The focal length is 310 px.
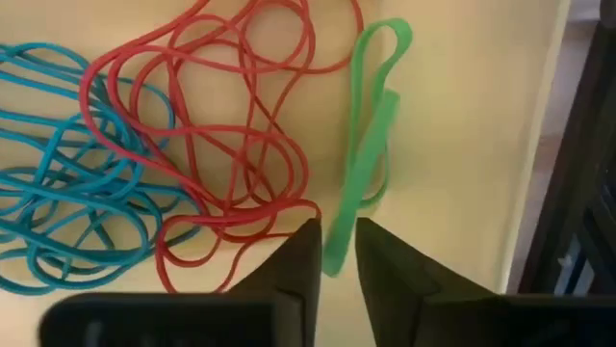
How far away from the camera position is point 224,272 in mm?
146

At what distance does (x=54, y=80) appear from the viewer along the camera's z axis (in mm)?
106

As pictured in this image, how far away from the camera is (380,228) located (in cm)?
9.5

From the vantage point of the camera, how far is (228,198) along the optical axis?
126 mm

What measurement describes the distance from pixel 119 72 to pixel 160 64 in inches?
0.57

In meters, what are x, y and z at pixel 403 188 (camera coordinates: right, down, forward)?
(0.045, 0.006, 0.149)

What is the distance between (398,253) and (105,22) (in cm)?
11.7

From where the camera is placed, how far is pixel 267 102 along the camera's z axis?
0.12 metres

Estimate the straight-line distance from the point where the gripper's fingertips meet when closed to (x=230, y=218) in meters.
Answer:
0.04

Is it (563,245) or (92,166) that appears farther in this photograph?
(563,245)

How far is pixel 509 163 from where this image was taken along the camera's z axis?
0.15 meters

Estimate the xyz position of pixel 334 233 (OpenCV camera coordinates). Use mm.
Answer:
(10, 23, 123)

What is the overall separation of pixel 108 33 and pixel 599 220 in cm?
23.1

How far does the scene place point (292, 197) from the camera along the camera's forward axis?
13.2 cm

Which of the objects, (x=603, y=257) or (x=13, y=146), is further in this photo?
(x=603, y=257)

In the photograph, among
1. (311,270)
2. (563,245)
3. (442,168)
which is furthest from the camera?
(563,245)

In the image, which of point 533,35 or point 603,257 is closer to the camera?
point 533,35

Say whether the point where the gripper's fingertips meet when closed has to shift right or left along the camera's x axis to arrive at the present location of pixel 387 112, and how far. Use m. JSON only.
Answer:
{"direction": "right", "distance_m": 0.020}

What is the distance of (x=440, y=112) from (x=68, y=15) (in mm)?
143

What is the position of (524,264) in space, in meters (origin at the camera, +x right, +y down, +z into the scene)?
(0.127, 0.052, 0.182)

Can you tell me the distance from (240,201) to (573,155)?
0.17m

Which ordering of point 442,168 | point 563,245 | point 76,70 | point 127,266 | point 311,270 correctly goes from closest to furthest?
point 311,270, point 76,70, point 127,266, point 442,168, point 563,245

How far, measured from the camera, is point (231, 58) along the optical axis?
4.48 inches

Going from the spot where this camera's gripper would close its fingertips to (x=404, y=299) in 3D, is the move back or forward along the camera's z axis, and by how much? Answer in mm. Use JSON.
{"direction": "back", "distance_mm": 44}

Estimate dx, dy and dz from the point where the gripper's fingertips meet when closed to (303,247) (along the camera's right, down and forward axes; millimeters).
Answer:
(-12, 0, -30)

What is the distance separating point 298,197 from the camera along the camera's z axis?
133 millimetres
